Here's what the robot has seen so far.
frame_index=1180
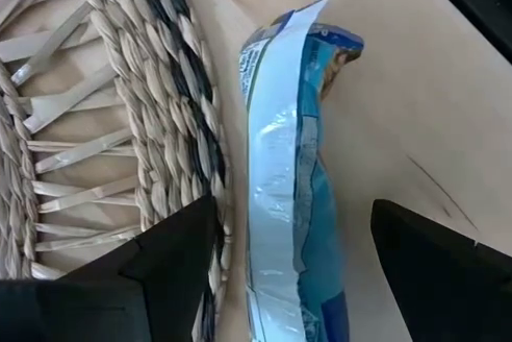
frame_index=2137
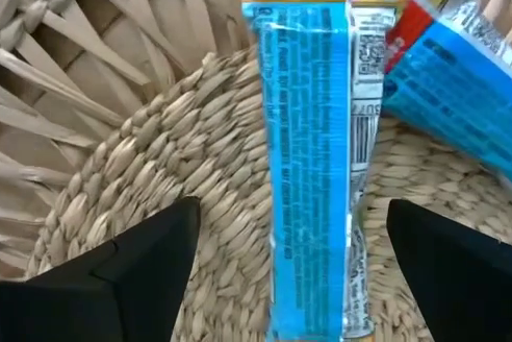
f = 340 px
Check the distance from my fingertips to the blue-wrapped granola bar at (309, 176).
0.6in
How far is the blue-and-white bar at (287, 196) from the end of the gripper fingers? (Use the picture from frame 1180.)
0.9in
